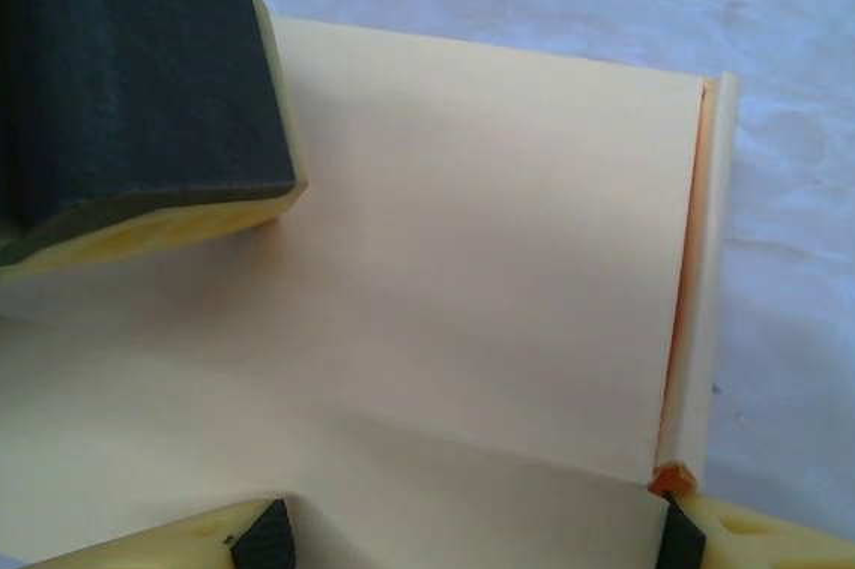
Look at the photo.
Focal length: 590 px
Prompt: What distance lies between the unpinned pale yellow paper box located at (456, 358) and the tips of the gripper in mm?
Response: 28 millimetres.

